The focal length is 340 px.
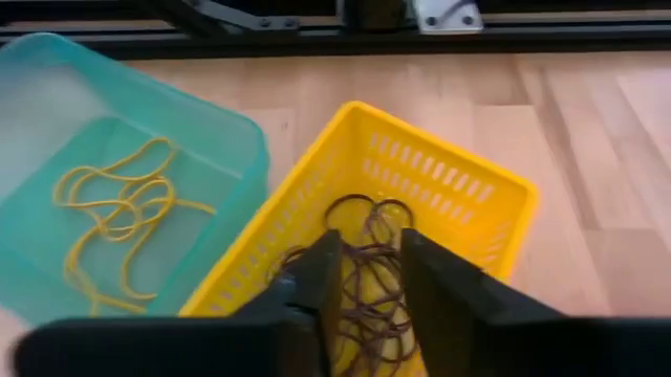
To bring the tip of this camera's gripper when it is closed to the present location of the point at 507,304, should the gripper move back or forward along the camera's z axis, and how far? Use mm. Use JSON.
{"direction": "back", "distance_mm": 48}

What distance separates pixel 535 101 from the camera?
0.271 metres

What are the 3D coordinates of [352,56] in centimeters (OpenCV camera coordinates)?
(1.5, -11.6, 29.6)

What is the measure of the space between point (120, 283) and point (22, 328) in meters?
0.056

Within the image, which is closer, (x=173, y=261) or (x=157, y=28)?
(x=173, y=261)

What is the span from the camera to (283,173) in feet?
0.796

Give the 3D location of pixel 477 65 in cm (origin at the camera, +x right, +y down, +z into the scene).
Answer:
(12.1, -10.6, 28.9)

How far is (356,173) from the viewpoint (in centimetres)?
22.8

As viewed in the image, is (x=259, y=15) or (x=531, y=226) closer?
(x=531, y=226)

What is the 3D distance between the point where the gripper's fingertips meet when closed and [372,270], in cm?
10.2

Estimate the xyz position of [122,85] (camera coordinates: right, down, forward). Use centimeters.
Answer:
(-14.7, -7.2, 23.4)

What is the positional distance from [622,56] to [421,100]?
187 millimetres

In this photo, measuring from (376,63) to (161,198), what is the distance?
20.1cm

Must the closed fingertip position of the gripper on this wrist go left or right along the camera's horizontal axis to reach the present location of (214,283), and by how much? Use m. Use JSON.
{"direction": "left", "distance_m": 0.065}

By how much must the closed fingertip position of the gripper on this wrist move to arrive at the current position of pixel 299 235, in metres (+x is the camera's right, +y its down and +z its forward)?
(-0.033, 0.010, 0.101)

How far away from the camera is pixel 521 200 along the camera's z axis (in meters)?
0.170

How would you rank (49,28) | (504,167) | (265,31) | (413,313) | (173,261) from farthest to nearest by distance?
(49,28) > (265,31) > (504,167) > (173,261) > (413,313)

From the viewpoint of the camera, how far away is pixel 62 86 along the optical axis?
0.258 metres

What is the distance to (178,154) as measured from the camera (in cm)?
25.0

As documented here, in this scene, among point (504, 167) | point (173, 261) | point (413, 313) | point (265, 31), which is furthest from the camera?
point (265, 31)

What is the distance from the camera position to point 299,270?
7.5 cm

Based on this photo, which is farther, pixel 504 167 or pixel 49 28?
pixel 49 28

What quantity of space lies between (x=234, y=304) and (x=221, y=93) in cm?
17.6

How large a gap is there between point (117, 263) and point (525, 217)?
23.5 centimetres

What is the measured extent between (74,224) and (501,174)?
0.873 ft

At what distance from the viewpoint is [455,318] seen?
0.219 ft

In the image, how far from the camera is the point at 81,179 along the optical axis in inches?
9.50
